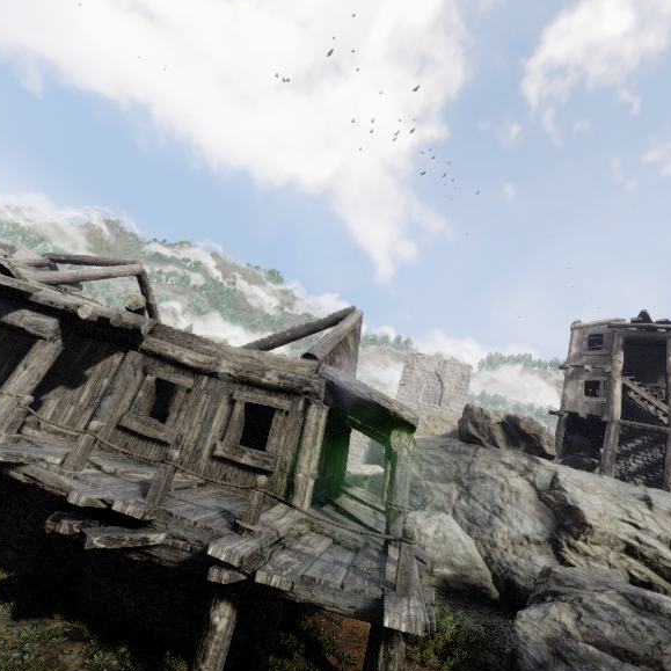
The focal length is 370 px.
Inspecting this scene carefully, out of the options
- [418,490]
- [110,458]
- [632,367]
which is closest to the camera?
[110,458]

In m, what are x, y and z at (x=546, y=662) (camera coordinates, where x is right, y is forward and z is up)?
(3.95, 7.05, -6.10)

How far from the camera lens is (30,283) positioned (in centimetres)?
746

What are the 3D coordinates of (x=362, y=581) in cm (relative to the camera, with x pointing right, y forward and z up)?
(36, 509, -331)

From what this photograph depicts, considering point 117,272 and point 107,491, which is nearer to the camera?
point 107,491

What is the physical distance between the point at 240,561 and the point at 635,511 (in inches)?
620

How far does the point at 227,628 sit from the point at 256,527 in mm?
1192

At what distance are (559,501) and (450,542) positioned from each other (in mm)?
4450

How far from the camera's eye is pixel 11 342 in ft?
31.4

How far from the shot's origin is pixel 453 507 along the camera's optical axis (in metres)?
16.3

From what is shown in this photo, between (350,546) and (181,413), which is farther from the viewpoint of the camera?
(181,413)

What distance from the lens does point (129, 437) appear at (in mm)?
8372

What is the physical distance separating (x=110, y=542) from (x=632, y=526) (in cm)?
1646

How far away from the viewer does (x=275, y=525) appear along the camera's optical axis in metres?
6.04

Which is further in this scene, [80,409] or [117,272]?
[117,272]

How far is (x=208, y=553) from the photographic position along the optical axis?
15.2 feet

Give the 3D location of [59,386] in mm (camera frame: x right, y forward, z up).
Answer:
(-6561, 8985, -1210)

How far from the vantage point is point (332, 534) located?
7.11 meters

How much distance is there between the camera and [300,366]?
27.8ft

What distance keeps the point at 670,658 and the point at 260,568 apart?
6942 millimetres

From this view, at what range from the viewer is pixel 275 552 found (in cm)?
546

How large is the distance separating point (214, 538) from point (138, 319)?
569 centimetres

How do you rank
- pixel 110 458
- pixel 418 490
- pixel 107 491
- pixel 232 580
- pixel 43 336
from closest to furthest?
pixel 232 580 < pixel 107 491 < pixel 43 336 < pixel 110 458 < pixel 418 490
